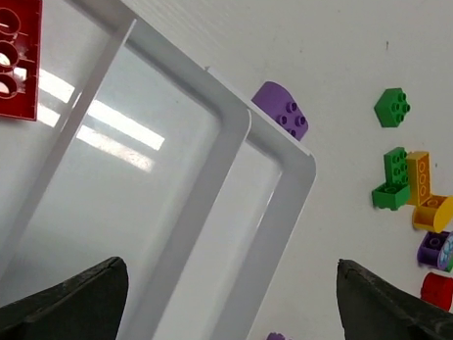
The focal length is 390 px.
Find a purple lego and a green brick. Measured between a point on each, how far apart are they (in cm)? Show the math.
Purple lego: pixel (272, 98), depth ~ 32.5 cm
Green brick: pixel (391, 108), depth ~ 42.7 cm
Gap in the image plane ~ 14.3 cm
Depth gap = 42.7 - 32.5 = 10.2 cm
Straight-line distance = sqrt(gap in the image plane**2 + depth gap**2) = sqrt(14.3**2 + 10.2**2) = 17.6 cm
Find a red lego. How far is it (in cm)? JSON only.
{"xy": [4, 15], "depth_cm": 19.5}
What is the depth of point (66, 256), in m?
0.254
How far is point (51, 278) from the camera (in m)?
0.251
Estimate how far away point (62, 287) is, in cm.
10.9
